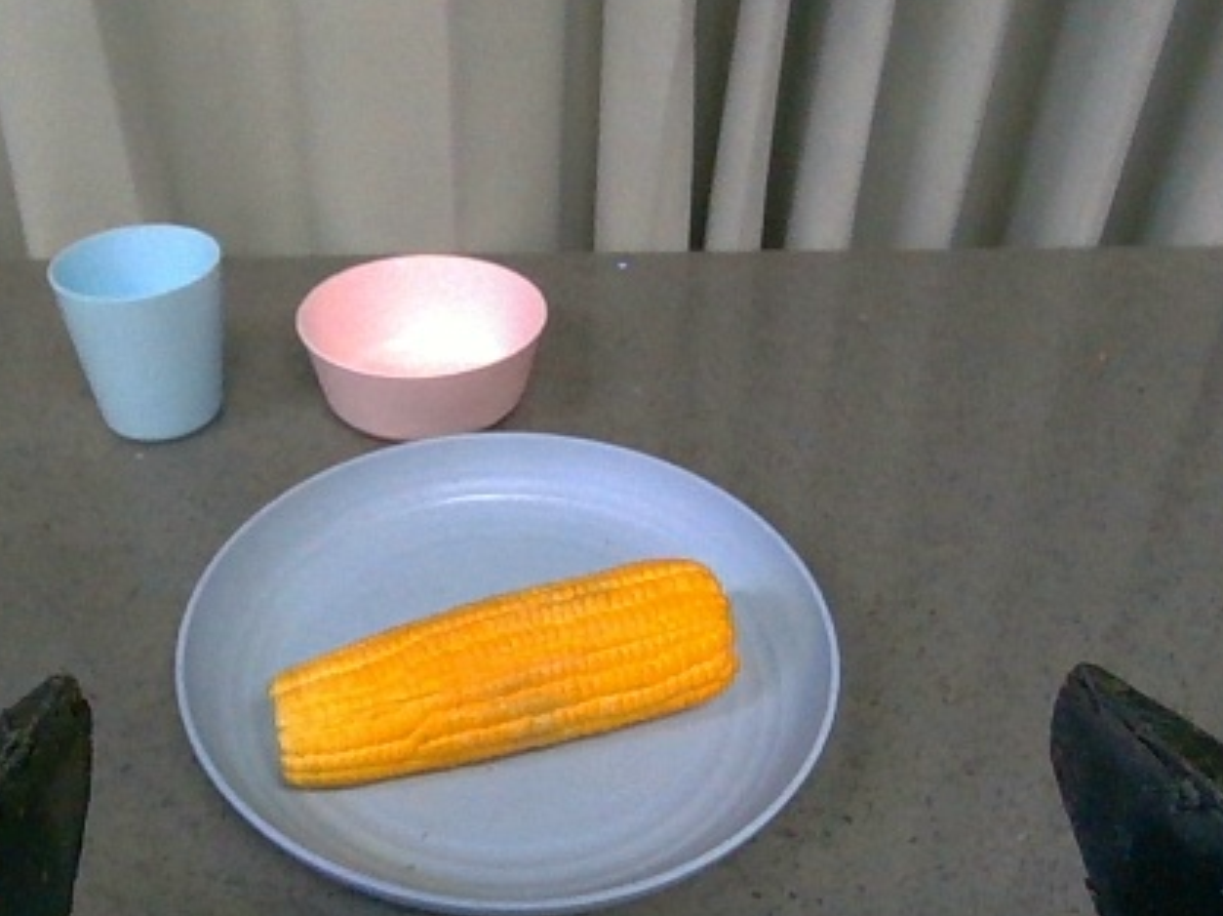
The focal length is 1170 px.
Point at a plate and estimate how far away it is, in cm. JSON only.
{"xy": [408, 531], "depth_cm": 47.7}
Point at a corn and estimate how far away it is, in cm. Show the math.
Location: (610, 648)
Endpoints: (278, 732), (729, 619)
Size in the image = √((729 - 278)² + (732 - 619)²) = 465 px
Real size ≈ 14.9 cm
Distance = focal length · real size / size in the image = 1170 · 14.9 / 465 = 37.5 cm
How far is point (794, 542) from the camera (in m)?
0.485
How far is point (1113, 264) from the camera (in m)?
0.704
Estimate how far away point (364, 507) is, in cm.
47.7
